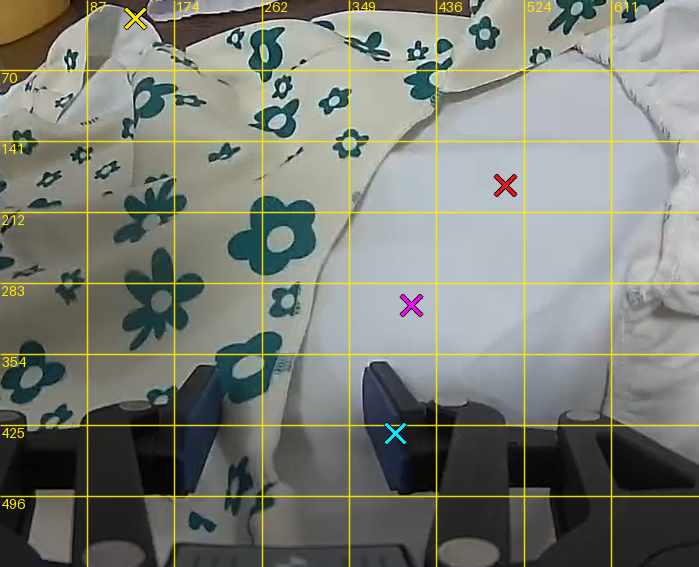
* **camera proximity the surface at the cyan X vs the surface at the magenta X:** The surface at the cyan X.
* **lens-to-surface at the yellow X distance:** 35 cm.
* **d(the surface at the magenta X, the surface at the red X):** 7 cm.
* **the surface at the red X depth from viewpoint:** 22 cm.
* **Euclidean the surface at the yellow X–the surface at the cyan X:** 35 cm.
